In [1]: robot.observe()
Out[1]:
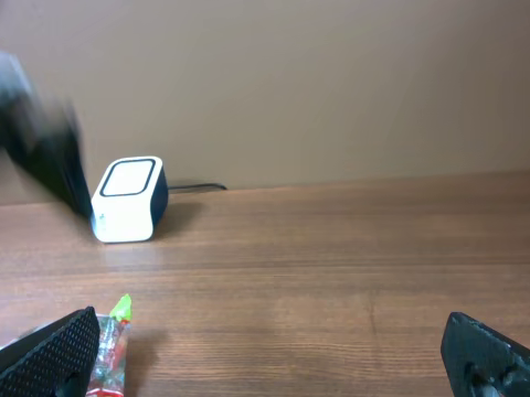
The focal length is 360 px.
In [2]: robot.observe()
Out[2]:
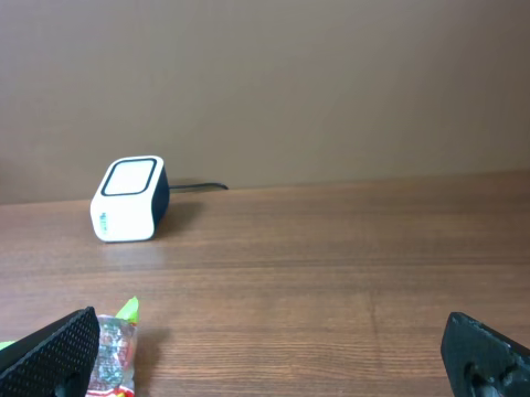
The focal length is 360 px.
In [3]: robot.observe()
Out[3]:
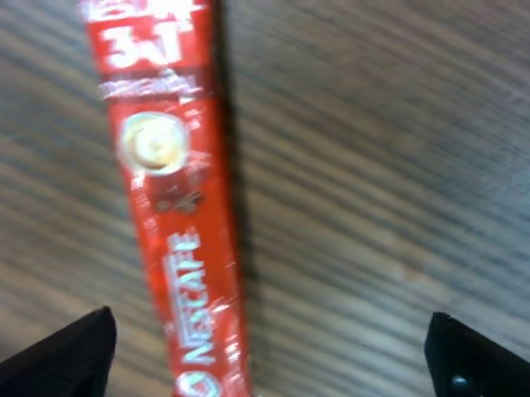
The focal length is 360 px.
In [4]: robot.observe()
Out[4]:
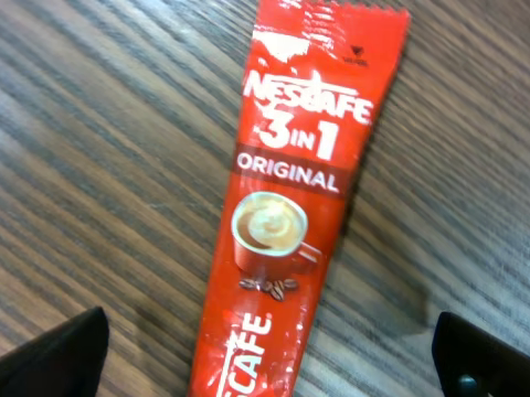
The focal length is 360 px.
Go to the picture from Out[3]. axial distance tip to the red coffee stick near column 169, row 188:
16 millimeters
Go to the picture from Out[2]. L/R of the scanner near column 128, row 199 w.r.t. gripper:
left
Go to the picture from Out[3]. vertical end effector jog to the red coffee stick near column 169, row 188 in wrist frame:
up by 34 millimeters
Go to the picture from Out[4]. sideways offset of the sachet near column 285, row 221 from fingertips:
right by 4 millimeters
